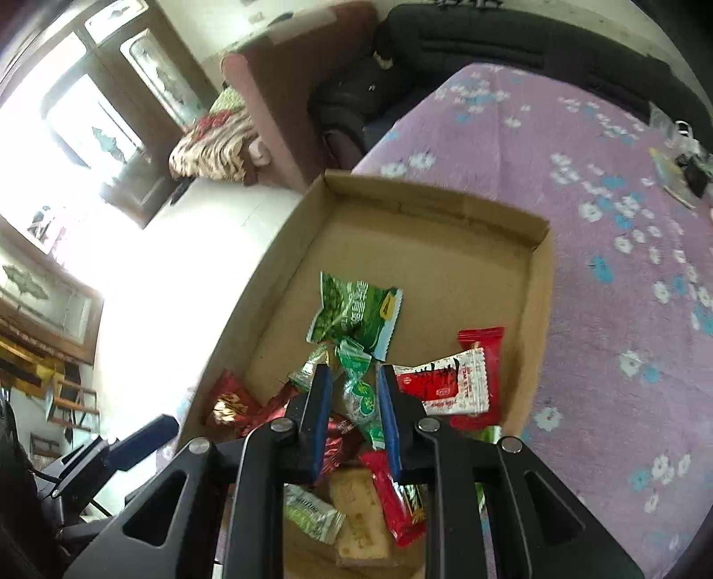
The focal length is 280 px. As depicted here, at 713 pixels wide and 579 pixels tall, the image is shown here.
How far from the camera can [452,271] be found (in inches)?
7.90

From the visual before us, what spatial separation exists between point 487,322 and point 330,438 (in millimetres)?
132

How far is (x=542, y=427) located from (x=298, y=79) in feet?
4.308

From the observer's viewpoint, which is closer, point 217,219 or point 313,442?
point 313,442

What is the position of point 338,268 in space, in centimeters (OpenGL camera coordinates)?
(-1.2, 2.7, -22.6)

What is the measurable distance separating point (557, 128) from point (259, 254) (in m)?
1.342

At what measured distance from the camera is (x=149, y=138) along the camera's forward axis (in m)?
1.689

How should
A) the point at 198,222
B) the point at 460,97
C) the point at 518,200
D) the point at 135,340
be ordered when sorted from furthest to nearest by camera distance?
1. the point at 198,222
2. the point at 135,340
3. the point at 460,97
4. the point at 518,200

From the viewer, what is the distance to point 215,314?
4.144 ft

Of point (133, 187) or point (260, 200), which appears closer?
point (260, 200)

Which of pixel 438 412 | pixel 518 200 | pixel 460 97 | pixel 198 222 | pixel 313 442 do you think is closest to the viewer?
pixel 313 442

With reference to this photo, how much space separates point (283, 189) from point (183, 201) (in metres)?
1.141

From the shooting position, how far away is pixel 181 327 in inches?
51.22

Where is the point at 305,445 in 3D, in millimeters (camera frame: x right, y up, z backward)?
(-14, -42, -71)

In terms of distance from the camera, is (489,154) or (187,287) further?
(187,287)

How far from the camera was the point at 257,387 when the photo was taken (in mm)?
200

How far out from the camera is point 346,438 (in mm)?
156

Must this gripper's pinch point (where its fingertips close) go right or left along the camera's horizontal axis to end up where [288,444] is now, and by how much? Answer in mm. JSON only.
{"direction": "left", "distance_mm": 20}

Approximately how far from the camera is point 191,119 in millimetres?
1999

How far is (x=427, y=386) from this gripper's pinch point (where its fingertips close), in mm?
52

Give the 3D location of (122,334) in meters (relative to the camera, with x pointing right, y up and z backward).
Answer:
(-1.681, -0.238, -1.466)

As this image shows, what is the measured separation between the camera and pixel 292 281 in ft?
0.759

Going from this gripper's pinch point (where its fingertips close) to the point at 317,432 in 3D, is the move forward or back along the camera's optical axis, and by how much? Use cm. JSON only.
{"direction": "back", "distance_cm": 5.3}

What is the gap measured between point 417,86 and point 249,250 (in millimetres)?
1225

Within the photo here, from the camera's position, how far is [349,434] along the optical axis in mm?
157

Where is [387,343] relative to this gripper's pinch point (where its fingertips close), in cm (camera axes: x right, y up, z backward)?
(2.2, 0.8, -5.6)

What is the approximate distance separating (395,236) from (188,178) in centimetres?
267.3
